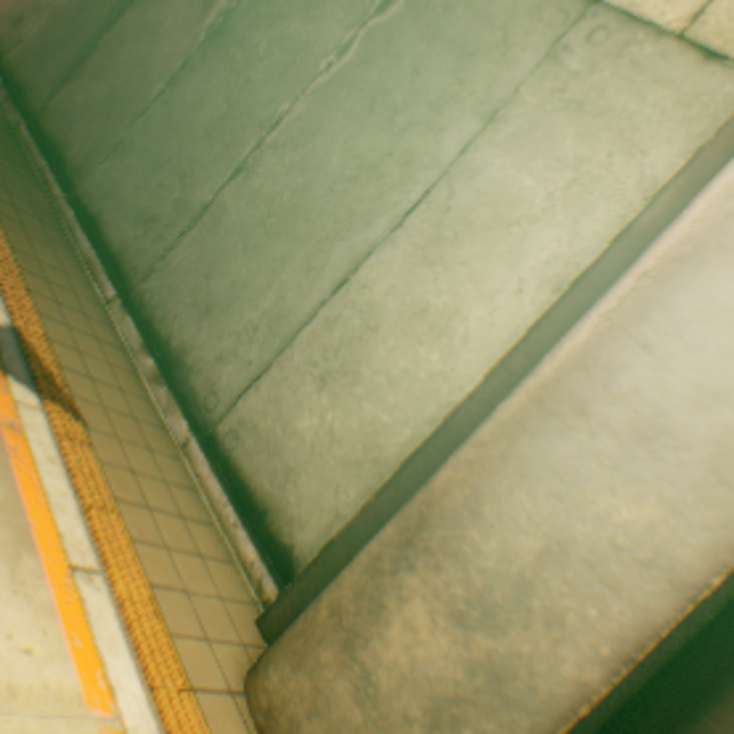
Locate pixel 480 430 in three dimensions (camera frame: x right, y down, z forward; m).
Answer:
(0.62, 0.31, 5.05)

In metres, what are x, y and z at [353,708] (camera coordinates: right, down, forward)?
(-0.10, 1.74, 4.91)

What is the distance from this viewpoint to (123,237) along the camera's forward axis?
28.6ft

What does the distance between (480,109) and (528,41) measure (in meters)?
0.67

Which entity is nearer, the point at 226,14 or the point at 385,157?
the point at 385,157

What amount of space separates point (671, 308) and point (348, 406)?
105 inches

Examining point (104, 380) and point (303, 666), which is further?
point (104, 380)

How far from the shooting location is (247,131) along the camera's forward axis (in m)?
8.13

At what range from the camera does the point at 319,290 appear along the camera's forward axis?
7015mm

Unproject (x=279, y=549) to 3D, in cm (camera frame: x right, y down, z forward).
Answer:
(-67, 127, 648)

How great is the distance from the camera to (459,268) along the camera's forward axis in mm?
6358

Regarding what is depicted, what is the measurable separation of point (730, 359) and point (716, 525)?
0.78 m

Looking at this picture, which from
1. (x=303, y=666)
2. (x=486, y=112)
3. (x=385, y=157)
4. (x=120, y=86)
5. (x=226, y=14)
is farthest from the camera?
(x=120, y=86)

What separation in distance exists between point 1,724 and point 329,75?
19.5 feet

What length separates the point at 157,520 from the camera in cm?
599

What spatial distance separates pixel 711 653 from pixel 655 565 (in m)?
0.50

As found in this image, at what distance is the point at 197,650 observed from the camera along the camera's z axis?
17.3 ft

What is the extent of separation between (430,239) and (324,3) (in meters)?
3.22

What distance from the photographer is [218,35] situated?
895 cm

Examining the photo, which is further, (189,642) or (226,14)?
(226,14)

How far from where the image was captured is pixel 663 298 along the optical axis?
4.60m

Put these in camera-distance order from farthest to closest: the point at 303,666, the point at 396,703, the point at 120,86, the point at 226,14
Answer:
the point at 120,86 → the point at 226,14 → the point at 303,666 → the point at 396,703

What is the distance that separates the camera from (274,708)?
5159 mm
